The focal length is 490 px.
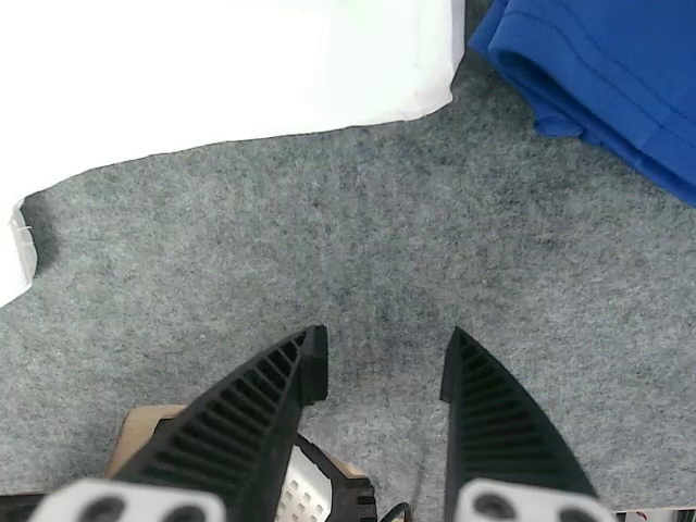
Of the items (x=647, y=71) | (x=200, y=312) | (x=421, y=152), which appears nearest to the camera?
(x=647, y=71)

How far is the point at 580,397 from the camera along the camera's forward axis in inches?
9.81

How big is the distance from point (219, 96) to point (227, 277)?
0.262 ft

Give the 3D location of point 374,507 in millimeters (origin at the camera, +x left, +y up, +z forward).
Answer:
(-9, -140, 281)

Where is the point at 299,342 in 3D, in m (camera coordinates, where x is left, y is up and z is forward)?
(0.015, -0.021, 0.128)

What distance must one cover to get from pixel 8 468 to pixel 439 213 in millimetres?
280

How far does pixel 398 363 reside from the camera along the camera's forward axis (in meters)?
0.243

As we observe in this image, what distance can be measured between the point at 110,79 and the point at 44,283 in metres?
0.103

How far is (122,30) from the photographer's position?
0.608 ft

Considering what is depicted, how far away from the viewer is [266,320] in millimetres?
235

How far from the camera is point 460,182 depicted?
0.206 meters

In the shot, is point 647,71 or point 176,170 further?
point 176,170

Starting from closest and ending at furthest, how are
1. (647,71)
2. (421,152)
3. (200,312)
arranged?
1. (647,71)
2. (421,152)
3. (200,312)

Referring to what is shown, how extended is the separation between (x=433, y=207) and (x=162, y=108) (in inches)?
4.62

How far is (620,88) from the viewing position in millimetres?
166

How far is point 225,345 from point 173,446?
158 millimetres

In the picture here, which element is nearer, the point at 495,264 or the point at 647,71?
the point at 647,71

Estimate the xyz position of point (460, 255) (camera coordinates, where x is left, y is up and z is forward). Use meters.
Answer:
(-0.046, 0.003, 0.219)

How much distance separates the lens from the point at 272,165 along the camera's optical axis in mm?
205

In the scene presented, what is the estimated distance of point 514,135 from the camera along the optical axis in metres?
0.198

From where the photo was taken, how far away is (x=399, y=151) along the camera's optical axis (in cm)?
20.2

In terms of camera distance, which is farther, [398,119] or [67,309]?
[67,309]

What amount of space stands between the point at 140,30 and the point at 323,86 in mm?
71
